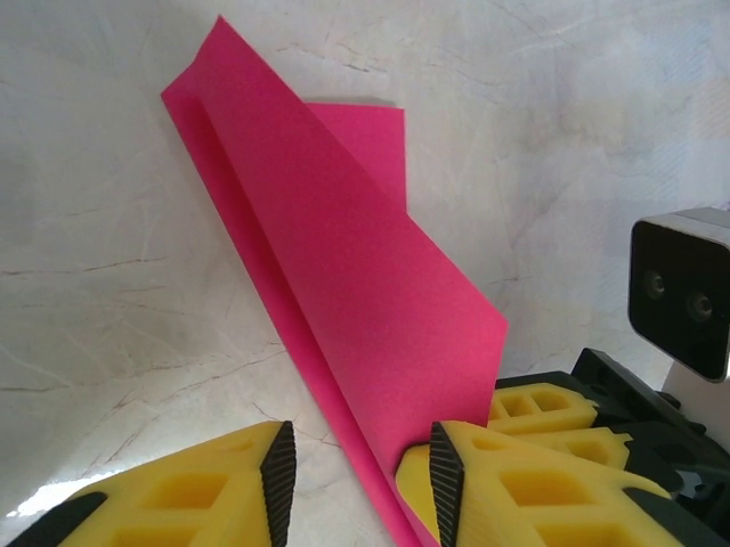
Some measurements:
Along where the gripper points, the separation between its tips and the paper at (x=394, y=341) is 1.2 inches.
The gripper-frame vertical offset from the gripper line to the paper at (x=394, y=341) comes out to 0.2 inches up.
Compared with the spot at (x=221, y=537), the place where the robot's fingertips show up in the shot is higher.
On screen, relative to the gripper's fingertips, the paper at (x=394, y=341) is higher.
